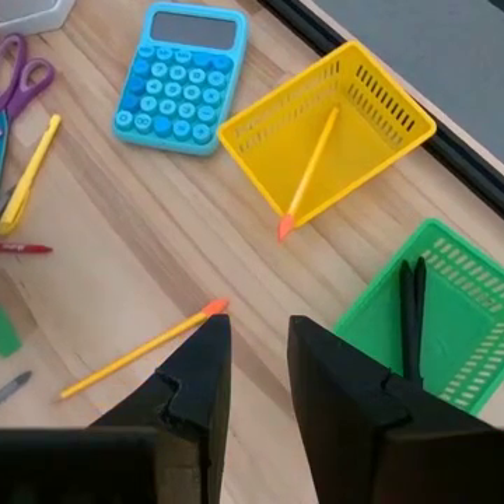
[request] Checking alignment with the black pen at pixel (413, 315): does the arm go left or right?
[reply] right
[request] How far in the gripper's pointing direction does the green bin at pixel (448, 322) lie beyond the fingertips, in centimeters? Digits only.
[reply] 24.9
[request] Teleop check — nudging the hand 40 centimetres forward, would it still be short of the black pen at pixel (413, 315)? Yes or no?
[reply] no
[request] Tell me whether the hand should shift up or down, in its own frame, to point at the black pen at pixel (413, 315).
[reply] down
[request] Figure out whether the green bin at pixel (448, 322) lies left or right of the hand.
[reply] right
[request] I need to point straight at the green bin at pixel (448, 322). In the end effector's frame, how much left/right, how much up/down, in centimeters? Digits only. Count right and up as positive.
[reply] (18.7, -13.5)
